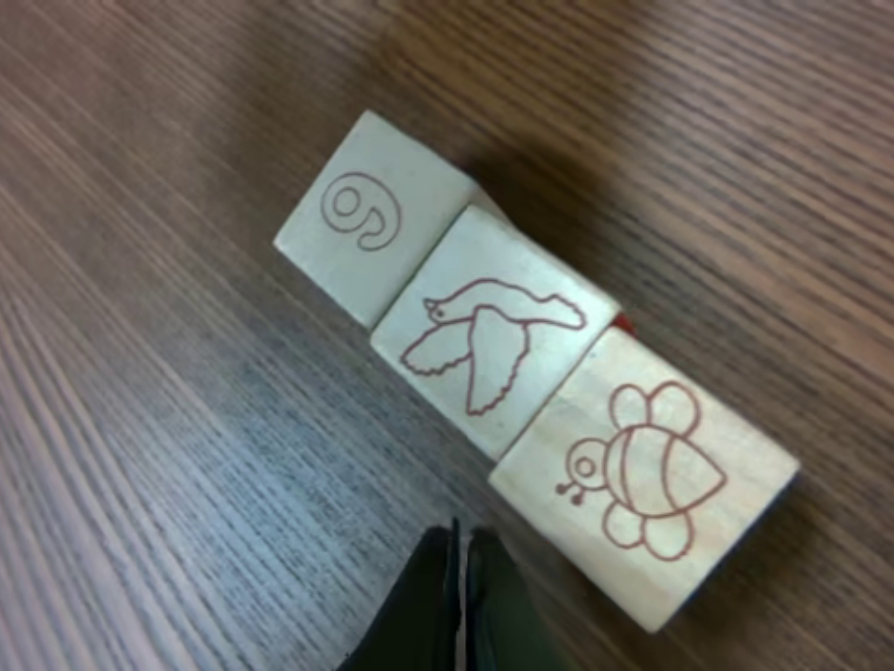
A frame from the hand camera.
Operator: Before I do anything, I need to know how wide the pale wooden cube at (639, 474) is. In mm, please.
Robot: 30 millimeters
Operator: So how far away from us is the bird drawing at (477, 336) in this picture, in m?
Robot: 0.092 meters
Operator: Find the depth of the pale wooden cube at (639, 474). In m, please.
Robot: 0.081 meters
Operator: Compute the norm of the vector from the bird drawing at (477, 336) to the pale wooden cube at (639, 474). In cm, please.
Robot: 3.0 centimeters
